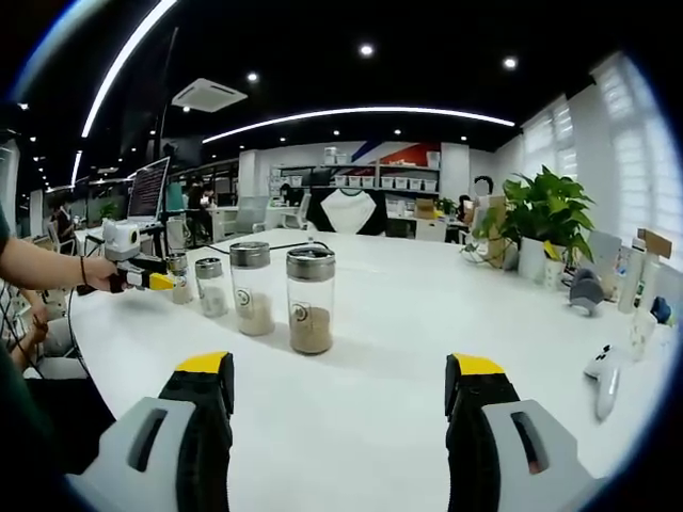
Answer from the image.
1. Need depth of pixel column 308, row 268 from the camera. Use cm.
22 centimeters.
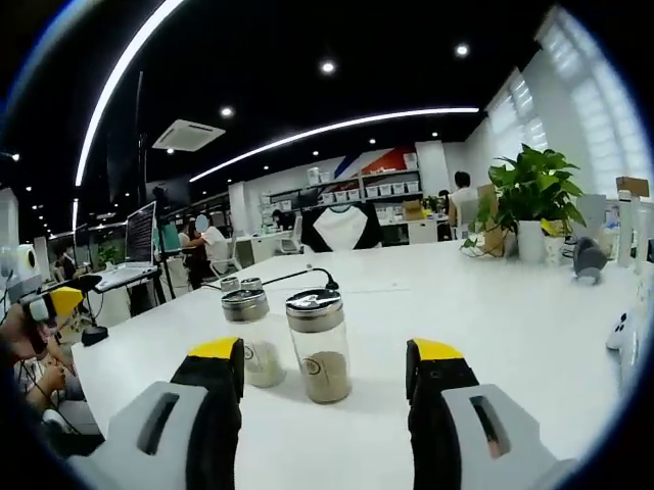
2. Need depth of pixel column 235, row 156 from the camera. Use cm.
409 centimeters.
